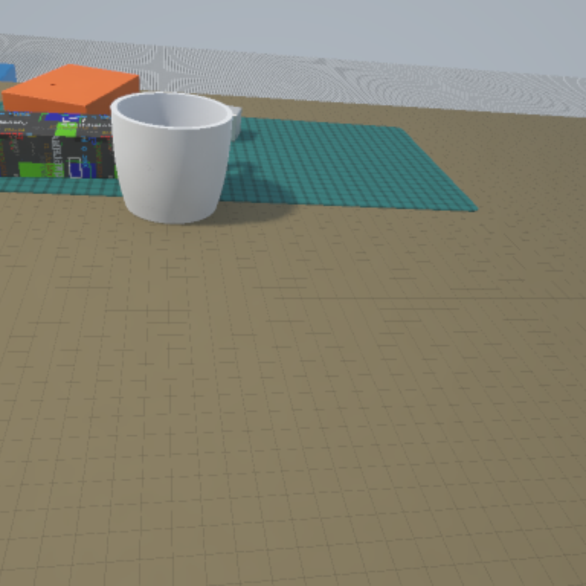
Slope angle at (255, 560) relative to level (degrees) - 0°
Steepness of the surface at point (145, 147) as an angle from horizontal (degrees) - 89°
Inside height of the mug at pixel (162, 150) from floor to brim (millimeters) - 64 millimetres
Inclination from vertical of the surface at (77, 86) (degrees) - 90°
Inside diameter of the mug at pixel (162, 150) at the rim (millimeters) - 70 millimetres
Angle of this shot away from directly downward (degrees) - 57°
